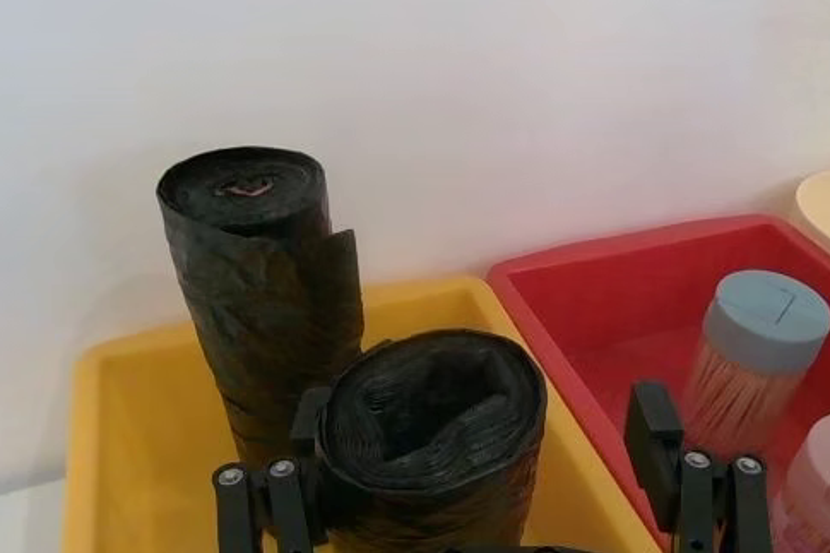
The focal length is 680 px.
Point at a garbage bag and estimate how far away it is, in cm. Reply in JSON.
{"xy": [266, 273], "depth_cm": 19.0}
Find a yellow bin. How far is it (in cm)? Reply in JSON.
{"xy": [148, 432], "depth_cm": 28.5}
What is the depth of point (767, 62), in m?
0.344
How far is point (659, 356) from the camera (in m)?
0.392
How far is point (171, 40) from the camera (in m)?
0.218
